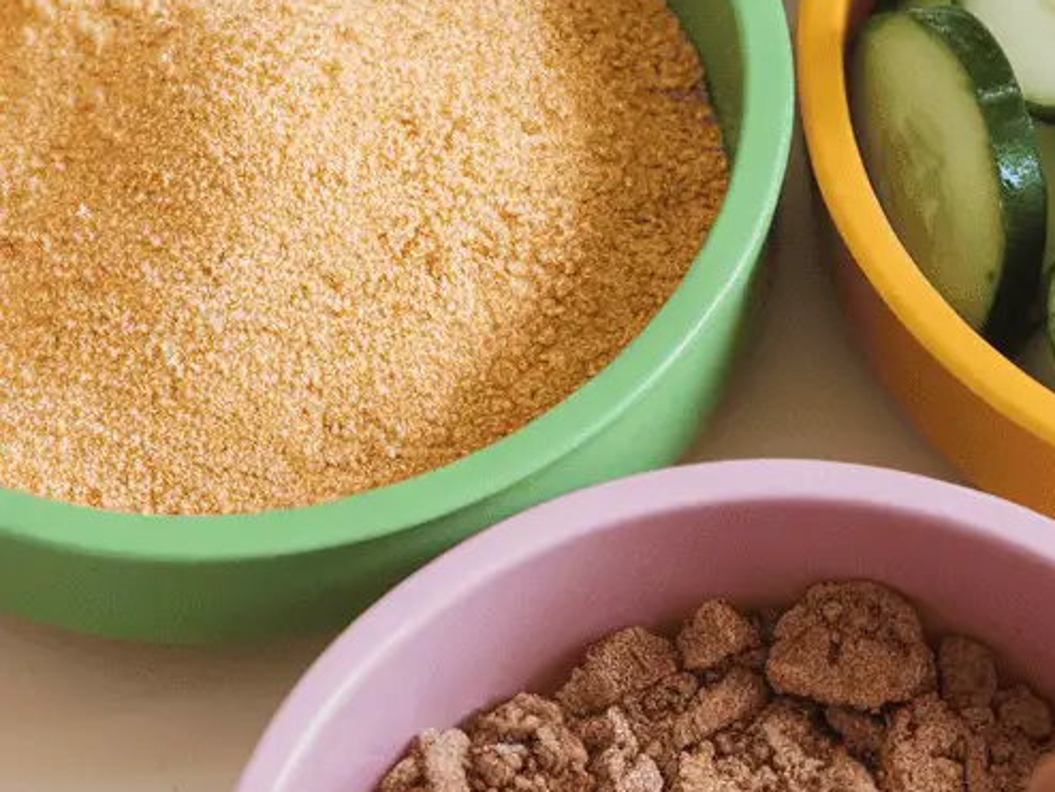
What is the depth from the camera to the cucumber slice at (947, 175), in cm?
61.1
